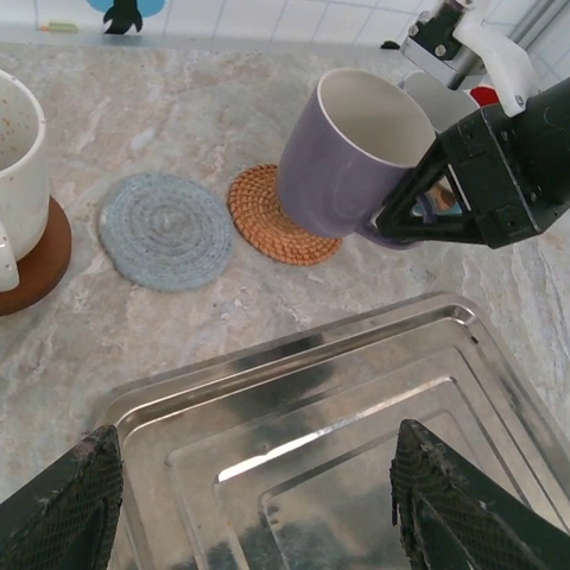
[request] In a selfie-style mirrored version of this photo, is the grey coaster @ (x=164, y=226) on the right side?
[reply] Yes.
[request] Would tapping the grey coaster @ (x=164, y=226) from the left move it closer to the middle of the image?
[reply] Yes.
